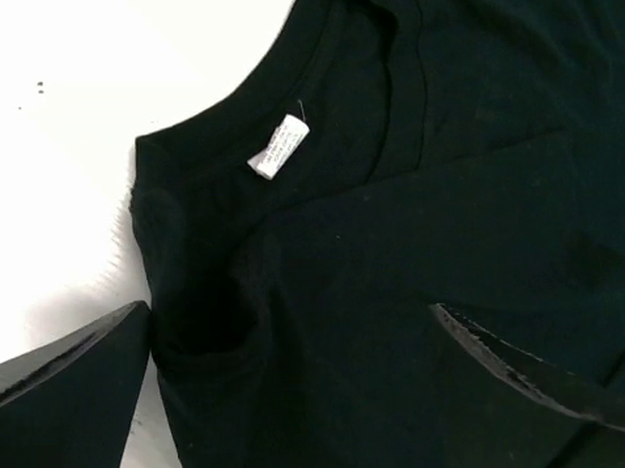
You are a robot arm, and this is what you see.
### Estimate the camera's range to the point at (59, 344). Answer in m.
0.102 m

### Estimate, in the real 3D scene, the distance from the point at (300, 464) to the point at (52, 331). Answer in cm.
10.5 cm

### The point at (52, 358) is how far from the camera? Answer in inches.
3.7 in

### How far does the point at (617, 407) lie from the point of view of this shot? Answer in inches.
2.9 in

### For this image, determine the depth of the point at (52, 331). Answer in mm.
175 mm

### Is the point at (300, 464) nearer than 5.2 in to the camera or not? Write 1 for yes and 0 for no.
0

